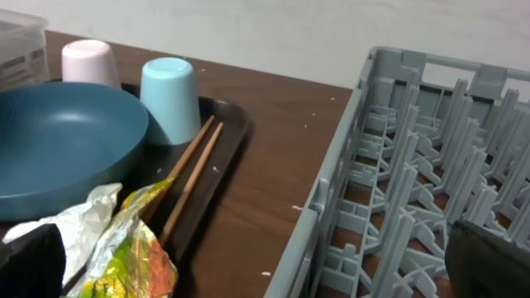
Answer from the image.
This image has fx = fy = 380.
<question>If you covered the half of the photo that does show the part of the big square grey plastic rack near 468,177, which half would stay visible, right or left?</question>
<answer>left</answer>
<question>If a tape measure were stretched from the thin wooden chopsticks near 199,168 to the white cup near 89,63, which way would it unroll in the image, left or right?</question>
<answer>left</answer>
